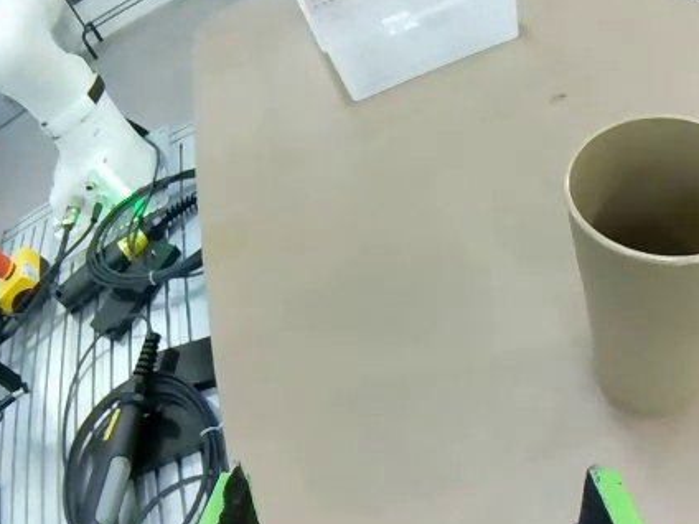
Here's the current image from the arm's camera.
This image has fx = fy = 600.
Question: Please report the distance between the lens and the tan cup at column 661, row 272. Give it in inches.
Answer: That's 8.0 inches.

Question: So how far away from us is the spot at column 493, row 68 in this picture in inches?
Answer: 22.5 inches, roughly.

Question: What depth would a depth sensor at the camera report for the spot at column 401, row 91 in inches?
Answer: I'd say 23.5 inches.

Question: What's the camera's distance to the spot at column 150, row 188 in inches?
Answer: 34.7 inches, roughly.

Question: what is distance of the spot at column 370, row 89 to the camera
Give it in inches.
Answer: The camera is 23.8 inches from the spot at column 370, row 89.

